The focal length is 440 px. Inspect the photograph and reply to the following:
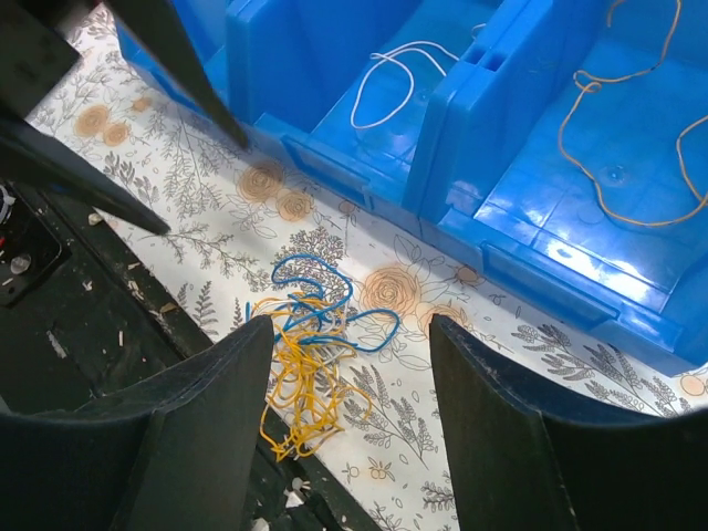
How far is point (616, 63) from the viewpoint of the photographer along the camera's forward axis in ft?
1.042

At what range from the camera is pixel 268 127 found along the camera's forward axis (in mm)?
300

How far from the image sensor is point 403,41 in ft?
1.226

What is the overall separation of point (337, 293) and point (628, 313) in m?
0.173

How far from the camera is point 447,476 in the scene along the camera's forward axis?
0.247 m

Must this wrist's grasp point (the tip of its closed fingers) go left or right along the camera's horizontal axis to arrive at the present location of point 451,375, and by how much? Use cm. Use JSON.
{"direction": "right", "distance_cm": 2.7}

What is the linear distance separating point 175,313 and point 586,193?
31.4cm

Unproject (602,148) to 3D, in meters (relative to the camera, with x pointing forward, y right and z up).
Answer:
(0.297, 0.171, 0.084)

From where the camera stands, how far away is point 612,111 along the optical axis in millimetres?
305

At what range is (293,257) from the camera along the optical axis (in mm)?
322

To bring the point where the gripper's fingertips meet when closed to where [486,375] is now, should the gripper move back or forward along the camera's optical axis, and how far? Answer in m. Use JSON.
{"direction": "back", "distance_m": 0.059}

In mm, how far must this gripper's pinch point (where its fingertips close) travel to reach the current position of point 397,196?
128

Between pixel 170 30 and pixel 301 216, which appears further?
pixel 301 216

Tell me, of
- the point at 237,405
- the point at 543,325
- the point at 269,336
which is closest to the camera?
the point at 237,405

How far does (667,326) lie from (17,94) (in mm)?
303

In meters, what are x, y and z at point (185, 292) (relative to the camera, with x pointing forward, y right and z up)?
(0.331, -0.129, -0.017)

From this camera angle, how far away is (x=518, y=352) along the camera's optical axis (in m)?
0.263

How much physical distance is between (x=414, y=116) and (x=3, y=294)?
0.374 metres

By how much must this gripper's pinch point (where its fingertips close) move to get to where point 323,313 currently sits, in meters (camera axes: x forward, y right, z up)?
(0.151, -0.020, -0.011)

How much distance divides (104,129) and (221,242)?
0.655 ft

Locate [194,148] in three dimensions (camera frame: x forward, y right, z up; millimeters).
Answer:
(385, -143, 108)

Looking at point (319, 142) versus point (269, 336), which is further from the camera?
point (319, 142)

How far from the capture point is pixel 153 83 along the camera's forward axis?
376 millimetres

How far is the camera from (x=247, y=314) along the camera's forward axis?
31.3 cm

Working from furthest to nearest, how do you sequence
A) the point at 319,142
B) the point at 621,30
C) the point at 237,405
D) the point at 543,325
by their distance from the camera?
the point at 621,30
the point at 319,142
the point at 543,325
the point at 237,405

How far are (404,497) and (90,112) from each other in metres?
0.458
